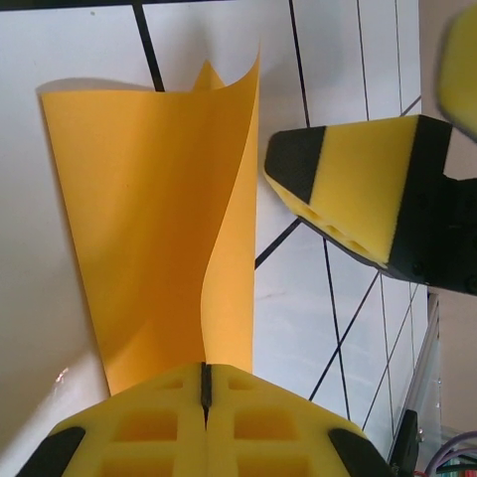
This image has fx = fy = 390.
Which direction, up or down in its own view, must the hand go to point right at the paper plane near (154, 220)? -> up
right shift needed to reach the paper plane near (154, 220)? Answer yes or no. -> no
